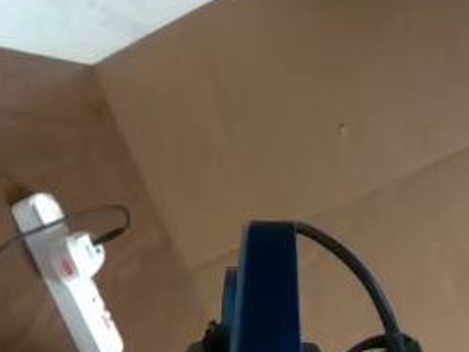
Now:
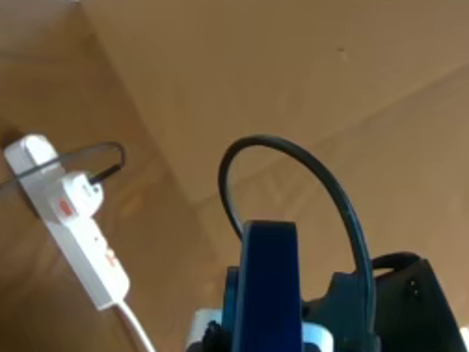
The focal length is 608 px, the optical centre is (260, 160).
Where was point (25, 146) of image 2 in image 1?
[33, 204]
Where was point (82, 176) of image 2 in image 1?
[86, 236]
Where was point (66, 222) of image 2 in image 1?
[66, 281]
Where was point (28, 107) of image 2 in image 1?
[38, 166]
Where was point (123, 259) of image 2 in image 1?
[118, 321]
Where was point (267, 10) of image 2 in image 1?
[273, 85]
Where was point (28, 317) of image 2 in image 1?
out of view
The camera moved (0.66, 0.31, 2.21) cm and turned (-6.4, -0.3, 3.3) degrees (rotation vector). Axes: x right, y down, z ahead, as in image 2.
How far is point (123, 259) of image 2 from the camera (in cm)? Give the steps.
Match in image 1: (118, 321)
Lens distortion: small
Without the rotation = (118, 321) rotated by (6.4, 0.3, -3.3) degrees = (132, 258)
Parallax in x = 132 - 123 = 9 px, too small to triangulate
Estimated depth: about 77.8 cm
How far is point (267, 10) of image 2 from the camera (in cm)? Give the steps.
Match in image 1: (273, 85)
Lens distortion: small
Without the rotation = (273, 85) rotated by (6.4, 0.3, -3.3) degrees = (270, 14)
Parallax in y = 14 - 10 = 4 px, too small to triangulate
Estimated depth: about 98.5 cm
